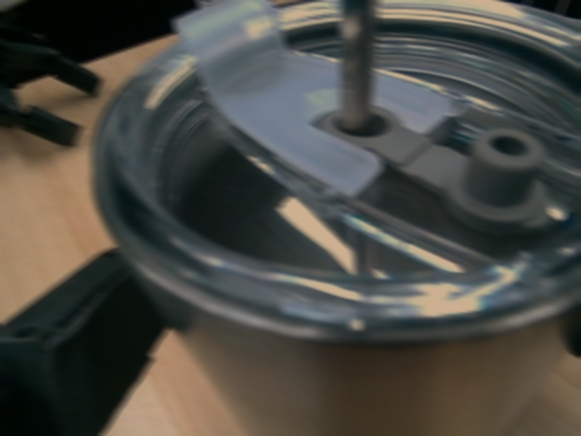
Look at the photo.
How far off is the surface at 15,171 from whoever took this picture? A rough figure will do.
362 millimetres

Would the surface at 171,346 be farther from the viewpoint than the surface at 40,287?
no

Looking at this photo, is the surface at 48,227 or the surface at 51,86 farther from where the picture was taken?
the surface at 51,86

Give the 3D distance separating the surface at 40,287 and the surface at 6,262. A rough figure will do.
44 millimetres

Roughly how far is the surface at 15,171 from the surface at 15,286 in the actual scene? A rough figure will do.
138 millimetres

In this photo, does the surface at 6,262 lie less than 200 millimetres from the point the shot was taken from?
no

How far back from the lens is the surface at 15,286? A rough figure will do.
270 millimetres

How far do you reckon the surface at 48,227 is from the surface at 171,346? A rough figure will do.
152 millimetres

